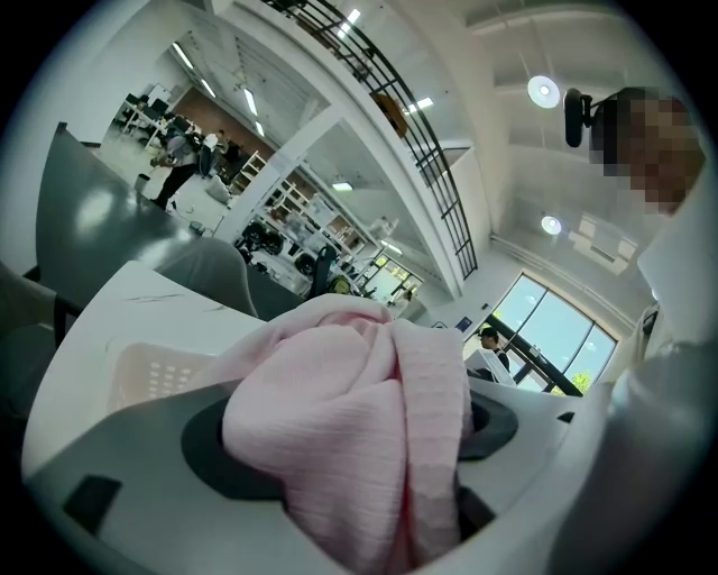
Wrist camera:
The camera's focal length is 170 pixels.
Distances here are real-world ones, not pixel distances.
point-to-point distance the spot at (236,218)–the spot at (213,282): 1.67 meters
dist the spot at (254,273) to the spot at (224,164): 5.86 meters
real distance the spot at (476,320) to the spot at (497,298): 0.94 meters
